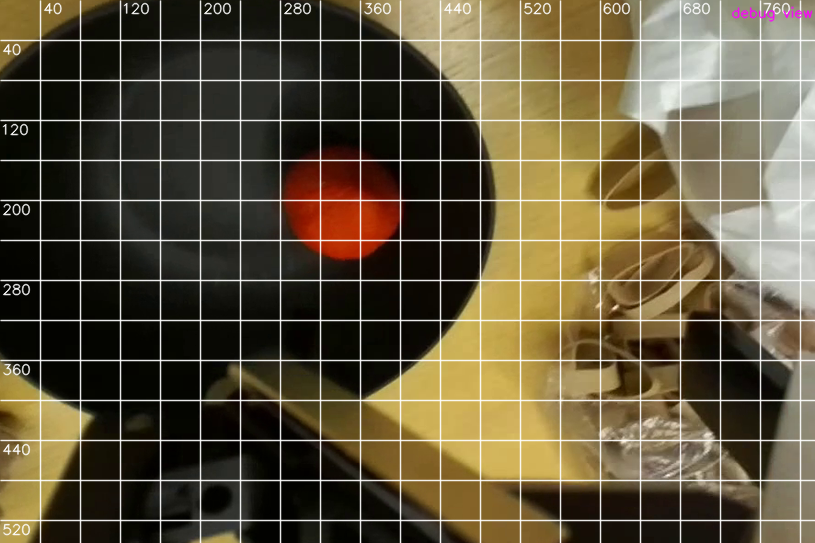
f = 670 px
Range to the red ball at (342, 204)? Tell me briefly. Roughly 23.9 centimeters.
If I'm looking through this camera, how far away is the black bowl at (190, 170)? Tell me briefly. The black bowl at (190, 170) sits about 26.3 centimeters away.
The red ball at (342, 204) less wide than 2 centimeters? Nope
